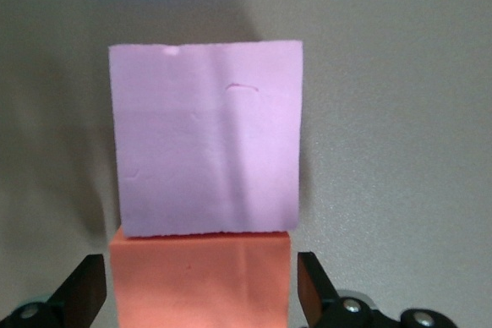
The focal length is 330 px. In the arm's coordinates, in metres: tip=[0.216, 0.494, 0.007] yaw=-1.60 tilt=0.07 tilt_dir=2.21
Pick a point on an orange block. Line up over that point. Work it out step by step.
Orange block: pixel (201, 287)
Where the gripper would land: (201, 257)
Gap right in the picture ≈ 0.006 m
Gap up in the picture ≈ 0.016 m, after correcting for the viewing angle (in raw pixels, the point is below the landing spot)
Picture right, in the arm's axes = (cos(yaw), sin(yaw)) = (cos(-1.60), sin(-1.60)) = (-0.029, -1.000)
Picture up, in the arm's axes = (-sin(yaw), cos(yaw)) = (1.000, -0.029)
Move = gap right × picture right + gap up × picture up = 0.006 × (-0.029, -1.000) + 0.016 × (1.000, -0.029) = (0.016, -0.006) m
Goal = tip + move = (0.216, 0.494) + (0.016, -0.006) = (0.232, 0.488) m
Length of the move = √(0.016² + (-0.006)²) = 0.017 m
Lined up to begin with (within 0.02 m)? 0.017 < 0.02, so yes
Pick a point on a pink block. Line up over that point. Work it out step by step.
Pink block: pixel (207, 115)
Where the gripper would land: (201, 257)
Gap right in the picture ≈ 0.009 m
Gap up in the picture ≈ 0.075 m
Picture right, in the arm's axes = (cos(yaw), sin(yaw)) = (cos(-1.60), sin(-1.60)) = (-0.029, -1.000)
Picture up, in the arm's axes = (-sin(yaw), cos(yaw)) = (1.000, -0.029)
Move = gap right × picture right + gap up × picture up = 0.009 × (-0.029, -1.000) + 0.075 × (1.000, -0.029) = (0.075, -0.011) m
Goal = tip + move = (0.216, 0.494) + (0.075, -0.011) = (0.291, 0.483) m
Length of the move = √(0.075² + (-0.011)²) = 0.076 m
Lined up to begin with (within 0.02 m)? 0.076 ≥ 0.02, so no
